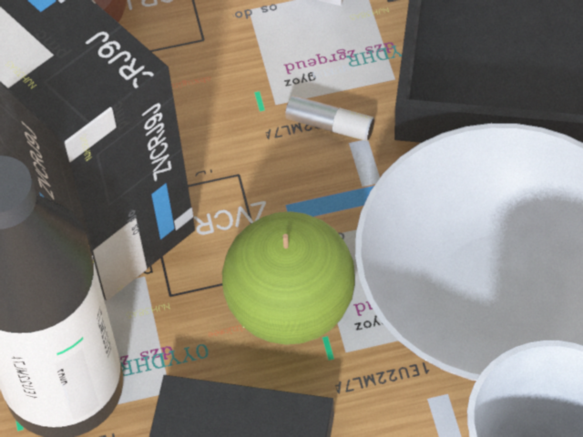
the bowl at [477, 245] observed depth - 957 mm.
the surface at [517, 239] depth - 958 mm.
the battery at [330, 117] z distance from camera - 995 mm.
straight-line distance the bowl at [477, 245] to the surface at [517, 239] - 22 mm.
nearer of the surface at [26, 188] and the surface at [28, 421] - The surface at [26, 188].
